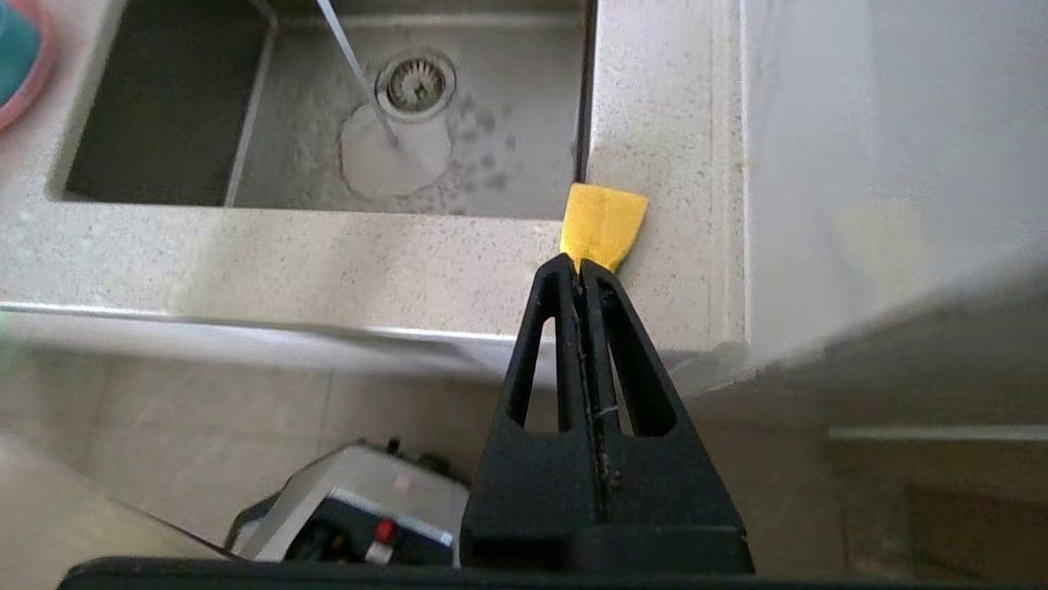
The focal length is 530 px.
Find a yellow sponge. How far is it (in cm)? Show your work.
Location: (602, 225)
Edges: (562, 222), (636, 236)
Span in the image = √((636 − 562)² + (236 − 222)²) = 75 px
True span ≈ 6.0 cm
Depth = focal length × true span ÷ span in the image = 530 × 6.0 ÷ 75 = 42.4 cm
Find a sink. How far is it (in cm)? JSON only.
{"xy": [164, 107], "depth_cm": 62.8}
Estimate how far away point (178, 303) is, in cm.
46.2
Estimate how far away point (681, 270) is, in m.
0.426
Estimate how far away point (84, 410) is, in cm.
137.5
